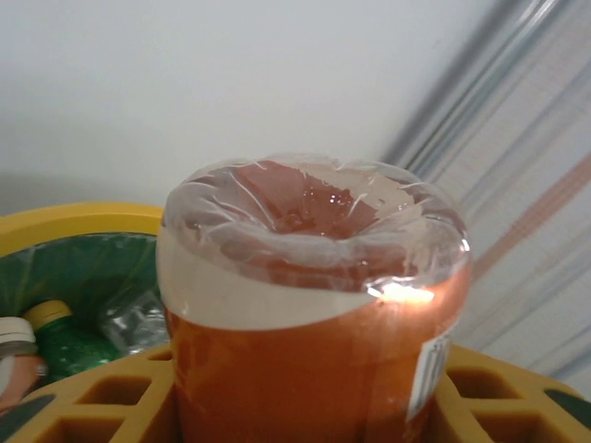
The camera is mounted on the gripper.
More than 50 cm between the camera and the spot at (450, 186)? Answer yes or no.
yes
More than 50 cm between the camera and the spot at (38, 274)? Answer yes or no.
no
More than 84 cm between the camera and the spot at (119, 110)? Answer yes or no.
no
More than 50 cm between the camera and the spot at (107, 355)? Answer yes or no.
no
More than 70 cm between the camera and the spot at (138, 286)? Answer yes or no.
no
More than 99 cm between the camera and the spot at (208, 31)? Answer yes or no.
no
